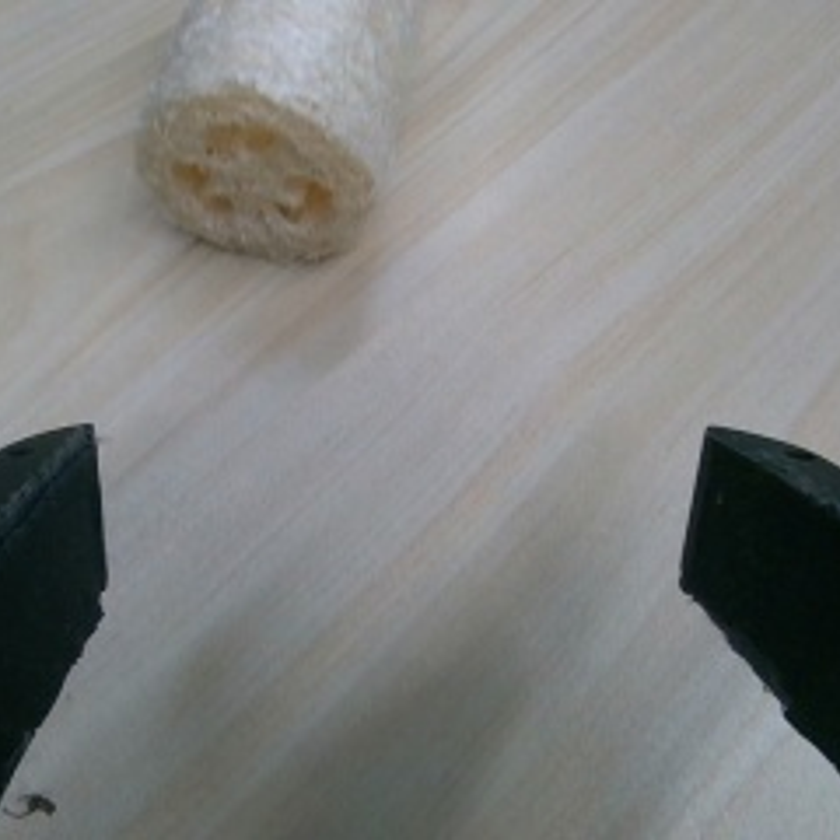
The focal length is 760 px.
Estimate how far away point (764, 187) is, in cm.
17.6
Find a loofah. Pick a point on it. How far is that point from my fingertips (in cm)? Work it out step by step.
Where the fingertips would meet: at (394, 470), depth ≈ 11.4 cm
Loofah: at (278, 106), depth ≈ 12.3 cm
Ahead = object depth − fingertip depth = 12.3 − 11.4 = 0.9 cm
Right of the fingertips ≈ -1.8 cm
Down from the fingertips ≈ -5.8 cm
Total distance = √(ahead² + right² + down²) = √(0.9² + (-1.8)² + (-5.8)²) = 6.1 cm
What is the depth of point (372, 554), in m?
0.136
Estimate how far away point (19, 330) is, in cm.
15.6
